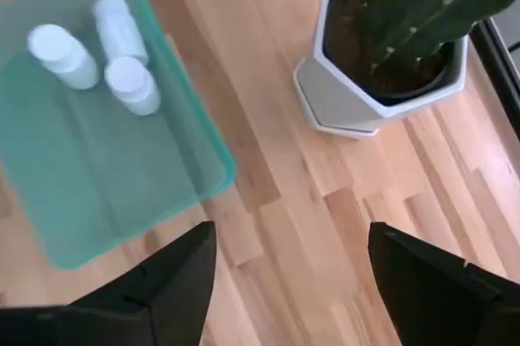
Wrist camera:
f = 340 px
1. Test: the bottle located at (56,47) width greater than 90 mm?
No
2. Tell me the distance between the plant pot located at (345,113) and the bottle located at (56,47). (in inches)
11 in
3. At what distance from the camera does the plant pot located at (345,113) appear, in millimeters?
310 mm
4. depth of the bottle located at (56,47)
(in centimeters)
30 cm
